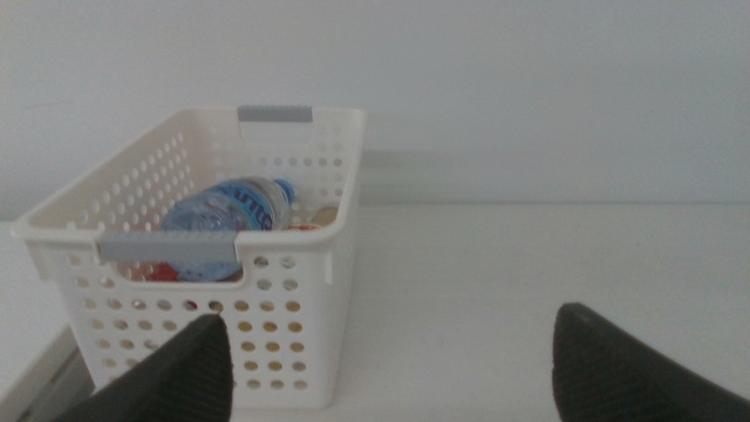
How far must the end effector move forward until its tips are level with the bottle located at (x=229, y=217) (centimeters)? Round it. Approximately 27 cm
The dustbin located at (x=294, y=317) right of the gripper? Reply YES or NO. NO
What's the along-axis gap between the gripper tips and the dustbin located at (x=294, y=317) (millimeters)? Approximately 163 mm
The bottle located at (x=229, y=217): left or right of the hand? Left
